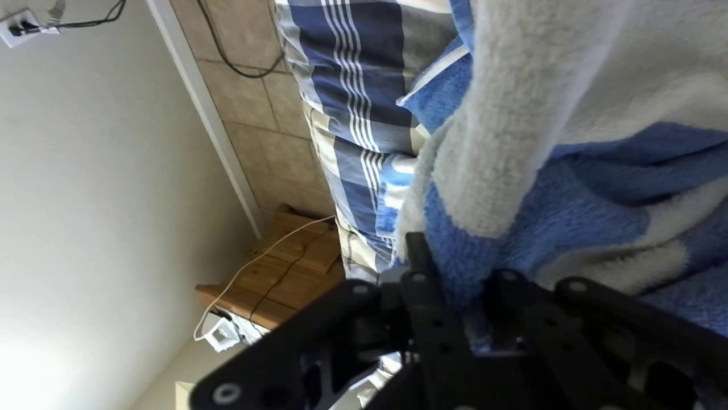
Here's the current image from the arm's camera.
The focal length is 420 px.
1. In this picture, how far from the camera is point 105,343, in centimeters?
Looks like 188.3 centimeters.
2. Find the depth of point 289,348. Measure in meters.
Roughly 0.095 meters from the viewpoint.
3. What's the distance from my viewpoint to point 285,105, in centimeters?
Roughly 183.5 centimeters from the viewpoint.
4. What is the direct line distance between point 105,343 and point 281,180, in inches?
Straight line: 43.5 inches.
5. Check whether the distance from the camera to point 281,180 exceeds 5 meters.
No.
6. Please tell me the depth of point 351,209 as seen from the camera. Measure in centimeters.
75.6 centimeters or so.
